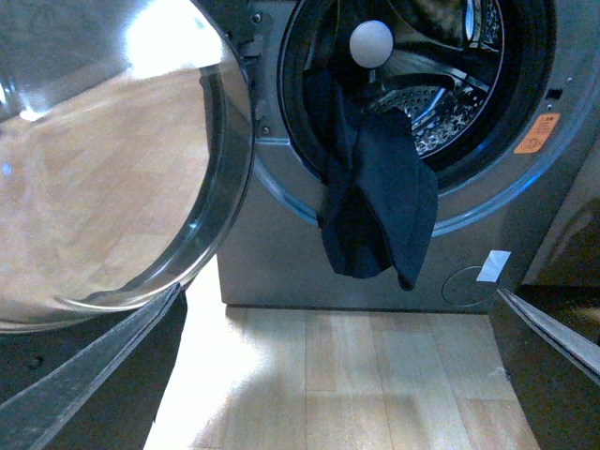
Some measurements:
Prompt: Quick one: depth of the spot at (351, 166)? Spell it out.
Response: sixty-two centimetres

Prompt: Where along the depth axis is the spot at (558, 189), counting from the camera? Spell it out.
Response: sixty-four centimetres

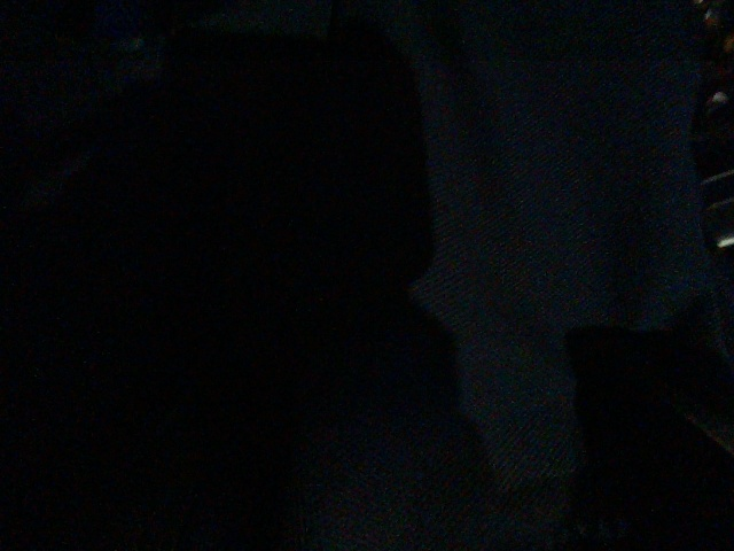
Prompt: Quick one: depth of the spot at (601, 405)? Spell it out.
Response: nine centimetres

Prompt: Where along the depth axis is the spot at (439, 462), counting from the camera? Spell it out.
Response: nine centimetres

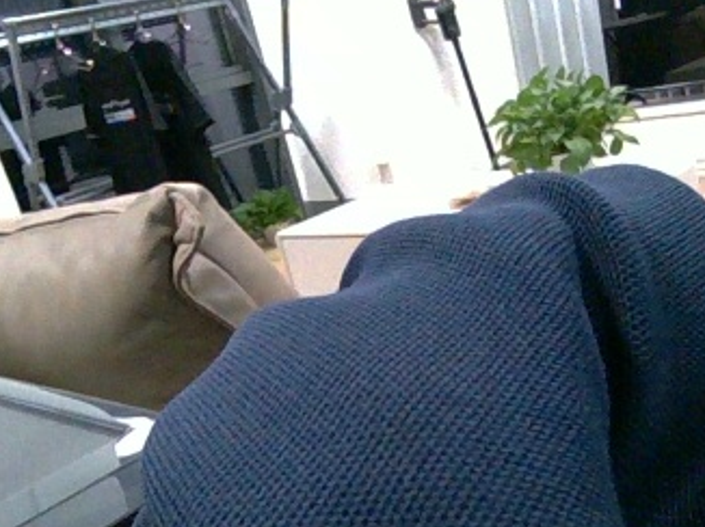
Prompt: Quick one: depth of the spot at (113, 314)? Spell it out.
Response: sixty-seven centimetres

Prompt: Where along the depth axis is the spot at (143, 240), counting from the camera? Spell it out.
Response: sixty-five centimetres

